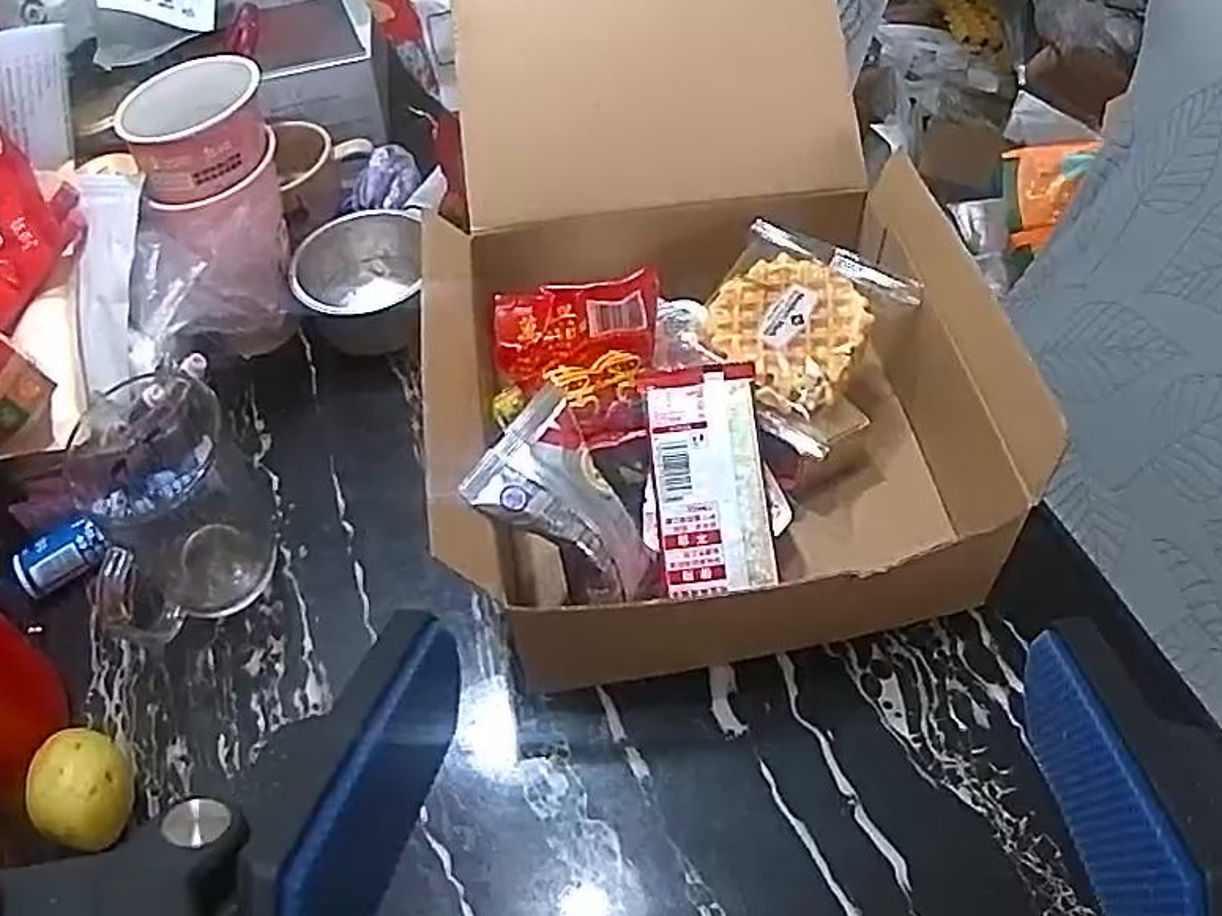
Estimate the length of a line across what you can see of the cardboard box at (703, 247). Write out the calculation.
Real size ≈ 26.9 cm
Edges: (424, 269), (951, 228)
Apparent size = √((951 − 424)² + (269 − 228)²) = 529 px
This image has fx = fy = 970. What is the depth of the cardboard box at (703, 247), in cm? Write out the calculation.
Depth = focal length × real size ÷ apparent size = 970 × 26.9 ÷ 529 = 49.3 cm
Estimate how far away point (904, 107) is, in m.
1.797
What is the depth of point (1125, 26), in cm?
183.4
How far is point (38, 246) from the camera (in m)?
0.450
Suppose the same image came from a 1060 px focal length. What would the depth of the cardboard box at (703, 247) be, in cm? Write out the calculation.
Depth = focal length × real size ÷ apparent size = 1060 × 26.9 ÷ 529 = 53.9 cm
